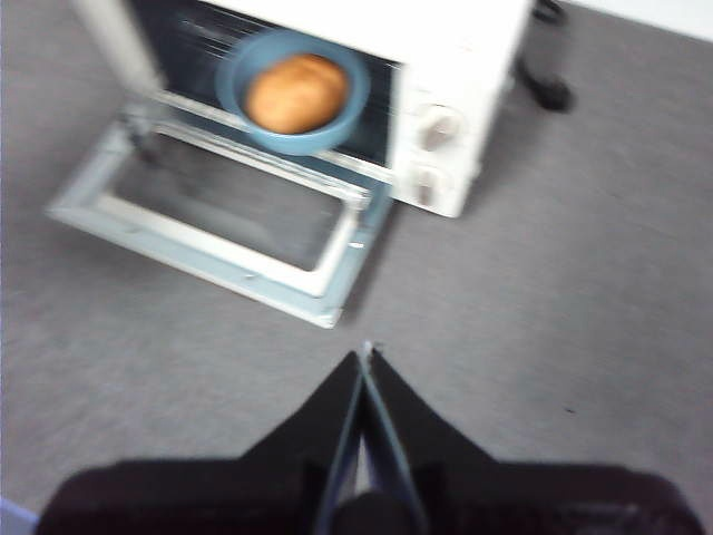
Checking: how far is the surface at (202, 40) from my camera right now, in m? Answer in a sentence.
=> Its depth is about 0.474 m.
So how far away from us is the surface at (59, 294) in this picture, in m? Answer in a sentence.
=> The depth is 0.489 m.
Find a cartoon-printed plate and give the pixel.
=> I don't see a cartoon-printed plate.
